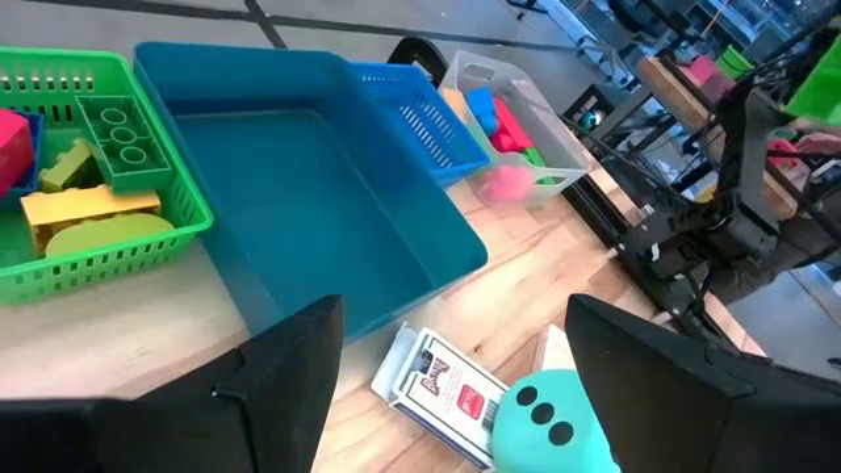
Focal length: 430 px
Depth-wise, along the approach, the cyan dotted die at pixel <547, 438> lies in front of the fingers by 11.7 cm.
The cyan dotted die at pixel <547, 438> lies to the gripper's right.
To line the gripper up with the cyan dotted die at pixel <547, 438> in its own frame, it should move 7.0 cm right and 15.8 cm down.
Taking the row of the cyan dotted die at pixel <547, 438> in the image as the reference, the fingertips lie above it.
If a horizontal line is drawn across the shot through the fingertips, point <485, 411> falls below it.
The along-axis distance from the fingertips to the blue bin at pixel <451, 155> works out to 39.5 cm.
